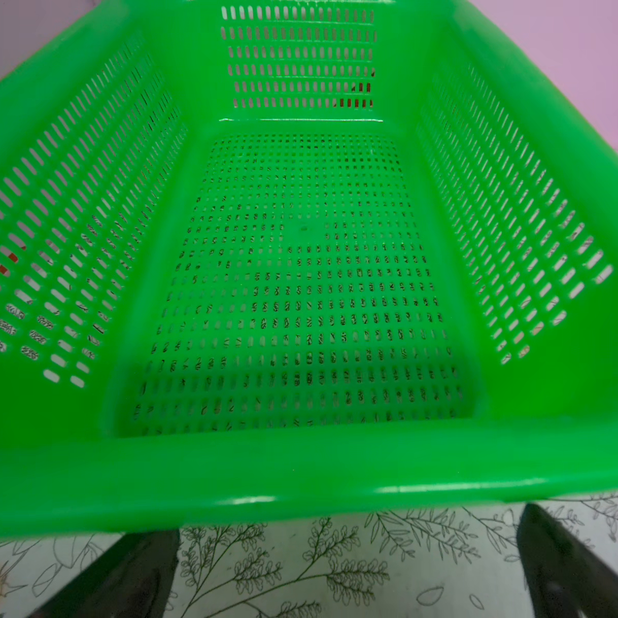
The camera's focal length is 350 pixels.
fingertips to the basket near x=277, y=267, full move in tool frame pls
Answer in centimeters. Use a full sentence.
I'd say 5.1 cm to the left, 1.3 cm up and 15.9 cm forward.
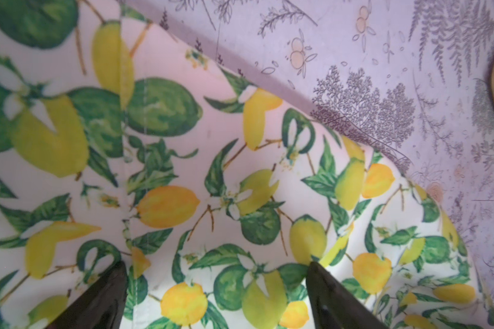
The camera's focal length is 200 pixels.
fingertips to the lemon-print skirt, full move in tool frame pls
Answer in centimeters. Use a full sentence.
I'd say 4.2 cm to the left, 5.3 cm up and 1.0 cm forward.
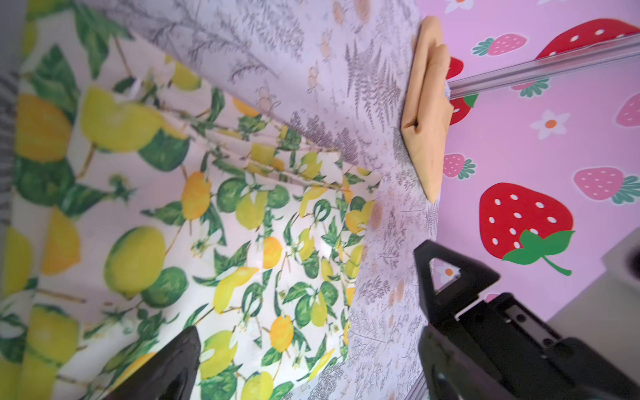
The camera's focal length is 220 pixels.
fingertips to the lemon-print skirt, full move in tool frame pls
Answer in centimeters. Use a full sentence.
I'd say 5.8 cm to the left, 3.8 cm up and 2.8 cm forward.
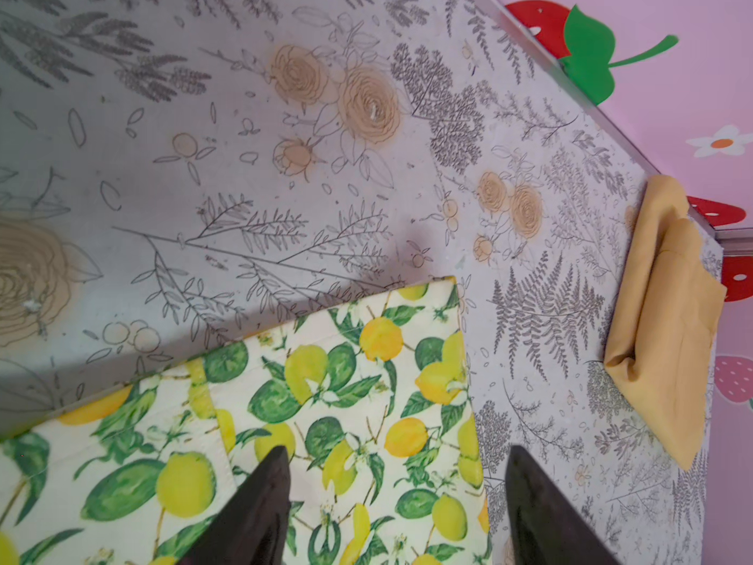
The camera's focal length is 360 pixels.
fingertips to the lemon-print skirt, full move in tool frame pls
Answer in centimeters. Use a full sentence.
I'd say 10.9 cm to the left, 4.3 cm down and 1.9 cm forward.
